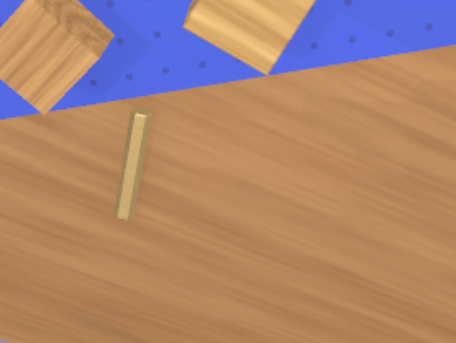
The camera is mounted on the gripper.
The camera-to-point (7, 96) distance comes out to 10.1 inches.
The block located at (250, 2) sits 8.1 inches from the camera.
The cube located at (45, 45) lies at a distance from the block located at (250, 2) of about 2.8 inches.
